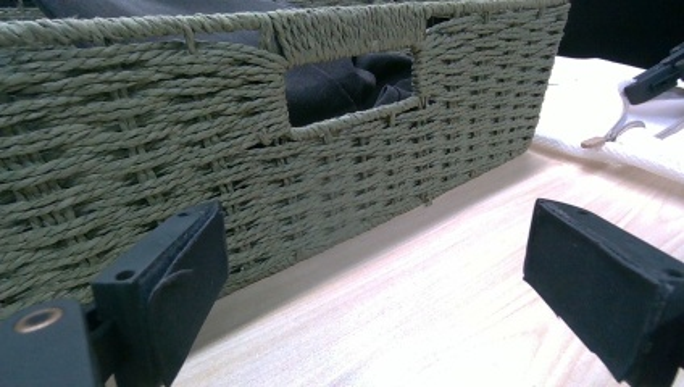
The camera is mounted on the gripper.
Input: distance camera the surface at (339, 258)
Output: 7.8 in
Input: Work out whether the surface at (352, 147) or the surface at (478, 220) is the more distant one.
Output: The surface at (478, 220)
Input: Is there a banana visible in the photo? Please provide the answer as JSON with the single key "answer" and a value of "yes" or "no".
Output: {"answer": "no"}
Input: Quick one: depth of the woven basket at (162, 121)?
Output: 5.1 in
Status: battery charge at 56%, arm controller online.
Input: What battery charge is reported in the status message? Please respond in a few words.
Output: 56%
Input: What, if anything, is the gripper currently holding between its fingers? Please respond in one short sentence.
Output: The gripper is not holding anything between its fingers.
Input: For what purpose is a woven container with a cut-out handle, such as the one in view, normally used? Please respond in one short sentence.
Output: It is normally used for storing and carrying household items.
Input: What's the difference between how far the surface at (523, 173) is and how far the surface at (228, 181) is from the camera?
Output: 5.0 in
